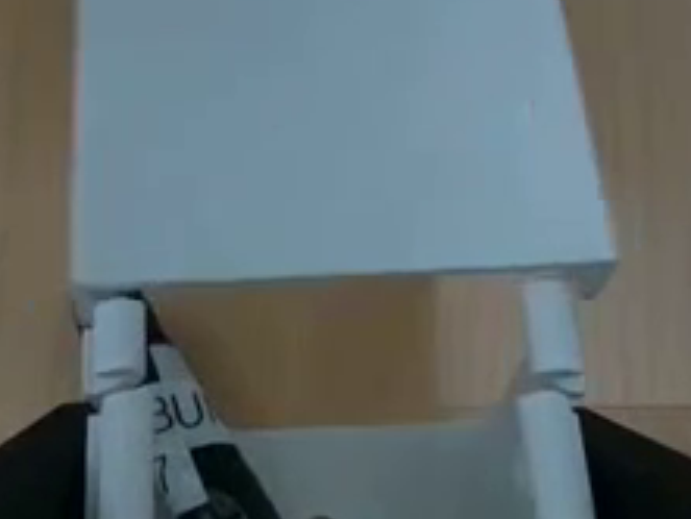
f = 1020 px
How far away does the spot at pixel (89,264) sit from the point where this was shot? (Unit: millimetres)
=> 92
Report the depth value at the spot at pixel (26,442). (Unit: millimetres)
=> 92
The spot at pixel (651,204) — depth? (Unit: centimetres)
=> 14.9
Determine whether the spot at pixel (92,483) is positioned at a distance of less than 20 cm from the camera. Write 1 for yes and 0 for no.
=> 1
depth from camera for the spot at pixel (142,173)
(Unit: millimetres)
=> 96
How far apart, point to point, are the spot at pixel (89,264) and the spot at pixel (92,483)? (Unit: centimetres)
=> 2.0
